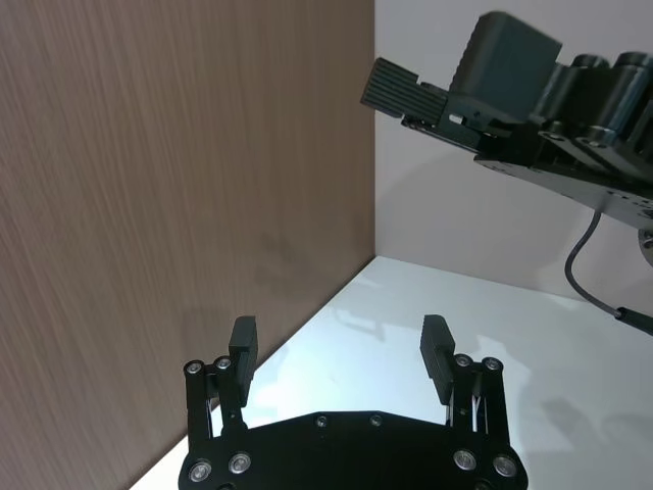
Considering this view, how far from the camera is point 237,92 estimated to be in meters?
0.423

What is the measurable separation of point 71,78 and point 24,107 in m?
0.040

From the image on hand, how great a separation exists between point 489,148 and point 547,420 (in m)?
0.399

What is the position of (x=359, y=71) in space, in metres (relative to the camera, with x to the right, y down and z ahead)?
(0.053, -0.273, 0.624)

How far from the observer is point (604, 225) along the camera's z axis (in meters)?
0.587

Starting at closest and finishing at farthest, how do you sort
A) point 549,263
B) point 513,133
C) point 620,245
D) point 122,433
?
point 513,133
point 122,433
point 620,245
point 549,263

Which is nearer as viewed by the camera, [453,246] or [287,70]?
[287,70]

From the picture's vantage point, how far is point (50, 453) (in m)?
0.327

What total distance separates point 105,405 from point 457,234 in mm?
584

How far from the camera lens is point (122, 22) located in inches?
12.19

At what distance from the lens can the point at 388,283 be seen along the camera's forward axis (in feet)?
2.411

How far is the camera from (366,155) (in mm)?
703

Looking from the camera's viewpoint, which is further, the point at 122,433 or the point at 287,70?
the point at 287,70

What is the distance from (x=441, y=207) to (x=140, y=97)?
52.0cm

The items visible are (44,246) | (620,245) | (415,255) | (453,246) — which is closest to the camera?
(44,246)

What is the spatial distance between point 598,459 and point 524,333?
207 millimetres

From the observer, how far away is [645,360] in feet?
1.728

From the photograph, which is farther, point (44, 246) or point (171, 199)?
point (171, 199)

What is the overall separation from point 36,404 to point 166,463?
0.166 metres

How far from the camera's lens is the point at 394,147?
0.701m

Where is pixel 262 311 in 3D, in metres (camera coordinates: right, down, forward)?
(-0.085, 0.087, 0.542)

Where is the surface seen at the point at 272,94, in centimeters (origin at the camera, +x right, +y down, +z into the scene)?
(-6.2, -18.0, 47.2)

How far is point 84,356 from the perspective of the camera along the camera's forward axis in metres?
0.336
